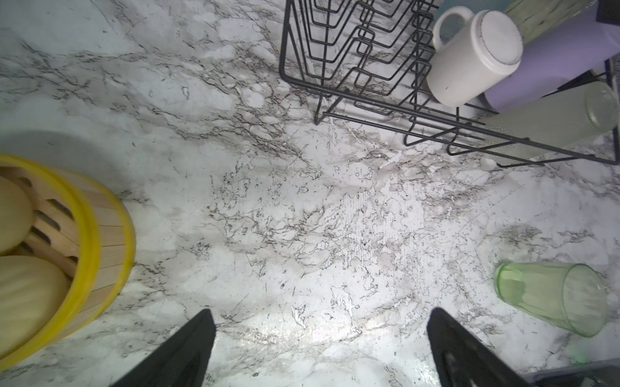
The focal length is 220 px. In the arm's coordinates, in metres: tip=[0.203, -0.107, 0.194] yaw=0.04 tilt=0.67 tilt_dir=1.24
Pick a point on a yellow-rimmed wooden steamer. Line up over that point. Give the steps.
Yellow-rimmed wooden steamer: at (84, 241)
Where the gripper would land: (277, 262)
Gap right in the picture: about -0.165 m
Gap up in the picture: about 0.030 m
Picture right, in the arm's axes = (cos(yaw), sin(yaw)) = (cos(0.04), sin(0.04)) = (0.999, 0.040)
Picture up, in the arm's axes = (-sin(yaw), cos(yaw)) = (-0.040, 0.999)
Move = gap right * picture right + gap up * picture up = -0.165 * (0.999, 0.040) + 0.030 * (-0.040, 0.999) = (-0.166, 0.023) m
Target = tip + move = (0.203, -0.107) + (-0.166, 0.023) = (0.037, -0.084) m
Distance to move = sqrt((-0.166)^2 + 0.023^2) = 0.168 m
Already lined up (within 0.02 m)? 0.168 >= 0.02, so no
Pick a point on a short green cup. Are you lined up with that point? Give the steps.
Short green cup: at (553, 298)
Where the gripper would land: (277, 262)
Gap right in the picture: about 0.329 m
Gap up in the picture: about -0.043 m
Picture right, in the arm's axes = (cos(yaw), sin(yaw)) = (cos(0.04), sin(0.04)) = (0.999, 0.040)
Picture up, in the arm's axes = (-sin(yaw), cos(yaw)) = (-0.040, 0.999)
Move = gap right * picture right + gap up * picture up = 0.329 * (0.999, 0.040) + (-0.043) * (-0.040, 0.999) = (0.330, -0.030) m
Target = tip + move = (0.203, -0.107) + (0.330, -0.030) = (0.533, -0.137) m
Distance to move = sqrt(0.330^2 + (-0.030)^2) = 0.331 m
Lined up (within 0.02 m)? 0.331 >= 0.02, so no
